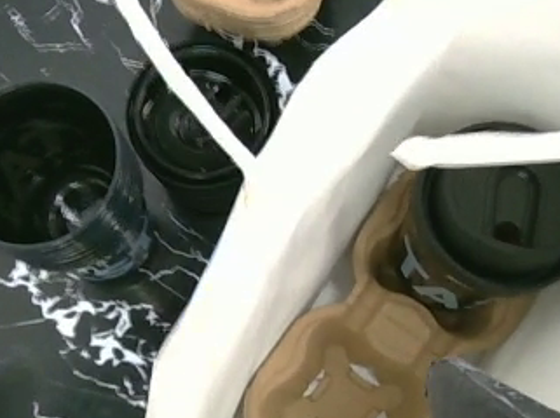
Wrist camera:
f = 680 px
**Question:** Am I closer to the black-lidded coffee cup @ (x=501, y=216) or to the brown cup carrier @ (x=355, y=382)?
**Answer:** black-lidded coffee cup

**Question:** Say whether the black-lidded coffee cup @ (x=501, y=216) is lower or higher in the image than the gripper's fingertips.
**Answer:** higher

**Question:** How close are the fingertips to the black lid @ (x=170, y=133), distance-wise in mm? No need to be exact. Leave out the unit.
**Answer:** 286

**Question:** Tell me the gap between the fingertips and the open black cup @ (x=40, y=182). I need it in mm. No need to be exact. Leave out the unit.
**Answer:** 296

